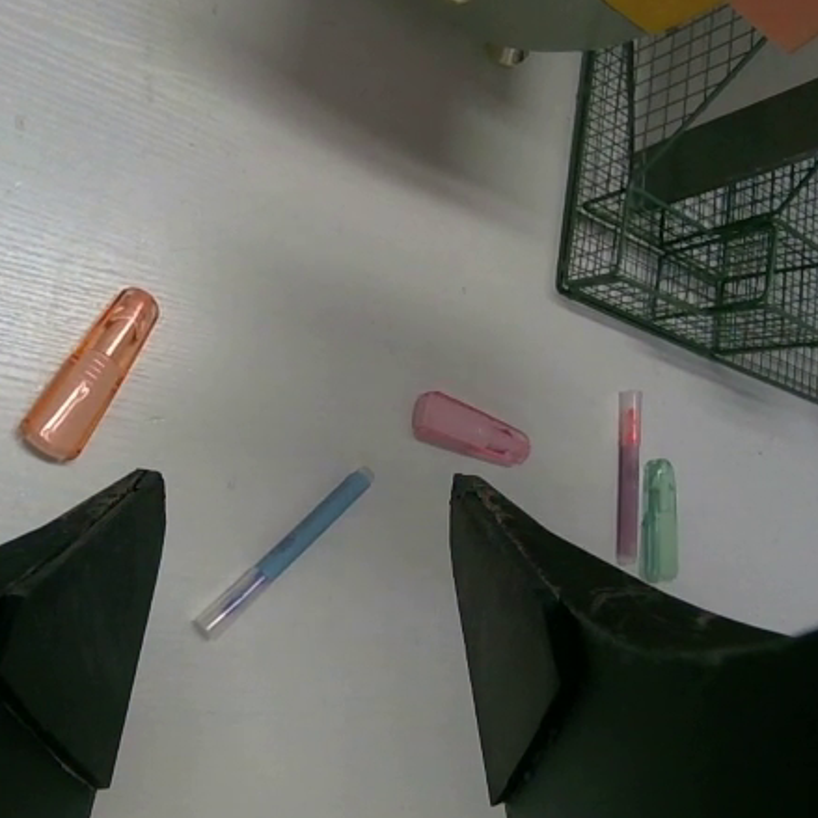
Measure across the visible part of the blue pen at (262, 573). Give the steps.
True size ≈ 12.0 cm
Edges: (201, 633), (369, 470)
Size in the image = √((369 - 201)² + (633 - 470)²) = 234 px
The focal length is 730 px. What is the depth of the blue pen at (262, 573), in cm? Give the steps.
Depth = focal length × true size / size in the image = 730 × 12.0 / 234 = 37.4 cm
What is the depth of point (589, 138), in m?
0.510
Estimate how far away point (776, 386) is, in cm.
61.3
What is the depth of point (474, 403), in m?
0.444
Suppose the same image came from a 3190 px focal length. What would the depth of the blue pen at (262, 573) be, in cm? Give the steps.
Depth = focal length × true size / size in the image = 3190 × 12.0 / 234 = 163.6 cm
